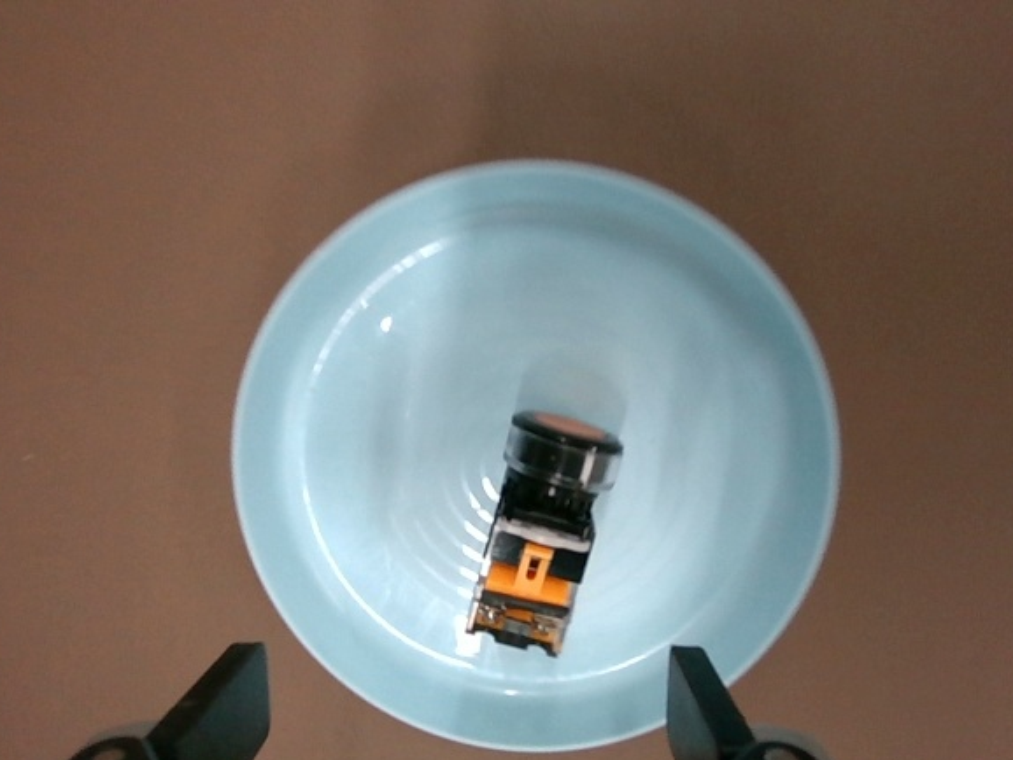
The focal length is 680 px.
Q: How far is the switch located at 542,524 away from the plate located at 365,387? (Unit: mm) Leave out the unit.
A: 74
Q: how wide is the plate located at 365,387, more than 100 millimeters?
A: Yes.
